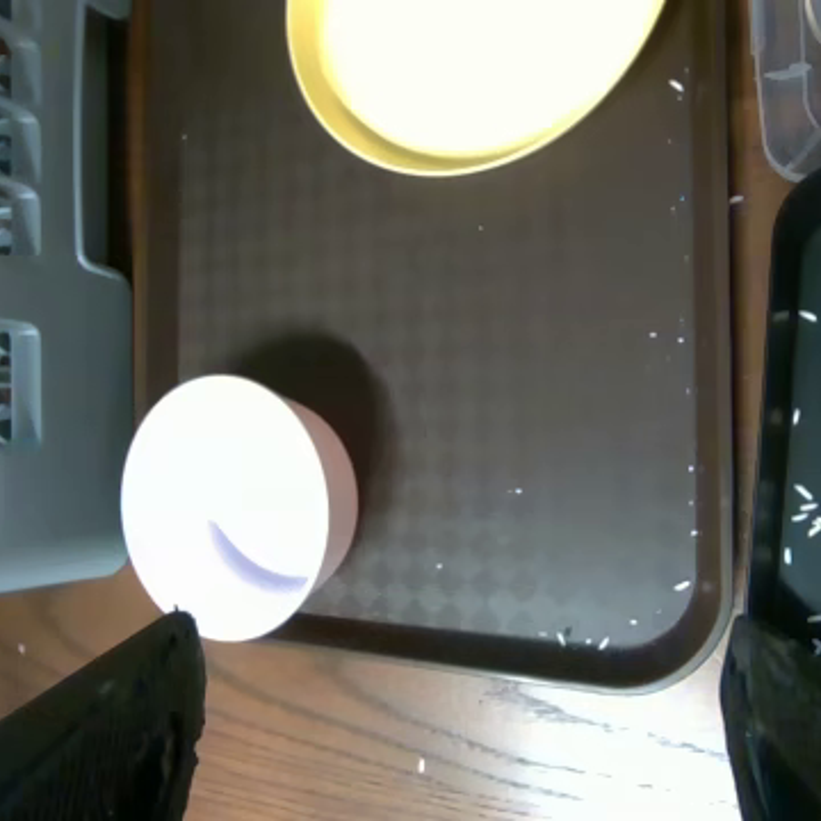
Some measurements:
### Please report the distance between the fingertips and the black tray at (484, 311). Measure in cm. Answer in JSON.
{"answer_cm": 25.3}

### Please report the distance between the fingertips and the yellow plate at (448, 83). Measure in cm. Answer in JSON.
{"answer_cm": 30.9}

